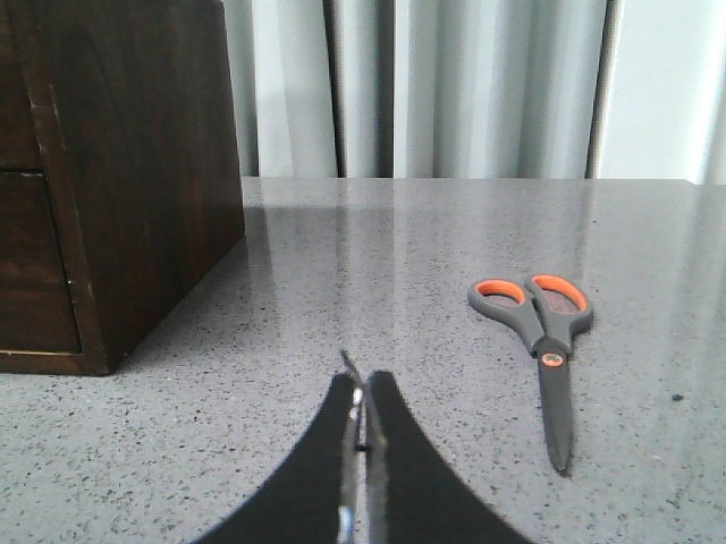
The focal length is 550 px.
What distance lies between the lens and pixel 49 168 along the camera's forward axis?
0.264 metres

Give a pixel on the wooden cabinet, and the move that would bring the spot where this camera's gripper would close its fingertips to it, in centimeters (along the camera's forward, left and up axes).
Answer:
(126,159), offset (19.6, 13.6, 8.8)

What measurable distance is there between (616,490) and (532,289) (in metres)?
0.178

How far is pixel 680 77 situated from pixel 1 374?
0.724 m

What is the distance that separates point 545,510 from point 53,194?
0.849 ft

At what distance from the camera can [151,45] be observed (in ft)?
1.107

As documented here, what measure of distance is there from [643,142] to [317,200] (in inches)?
16.26

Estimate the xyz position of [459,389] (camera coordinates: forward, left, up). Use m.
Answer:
(0.291, -0.048, -0.068)

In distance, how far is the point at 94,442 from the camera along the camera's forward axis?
10.12 inches

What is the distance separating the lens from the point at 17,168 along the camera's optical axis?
26.5 cm

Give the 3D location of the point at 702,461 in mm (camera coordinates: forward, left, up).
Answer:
(239, -143, -86)

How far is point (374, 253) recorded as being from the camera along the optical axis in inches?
19.00

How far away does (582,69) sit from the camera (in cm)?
67.3

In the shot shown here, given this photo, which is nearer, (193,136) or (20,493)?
(20,493)

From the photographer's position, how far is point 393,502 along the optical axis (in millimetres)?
70

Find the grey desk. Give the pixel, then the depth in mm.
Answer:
(431, 251), 486 mm

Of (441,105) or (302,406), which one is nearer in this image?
(302,406)

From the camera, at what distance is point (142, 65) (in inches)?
12.89

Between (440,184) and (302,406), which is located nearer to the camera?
(302,406)
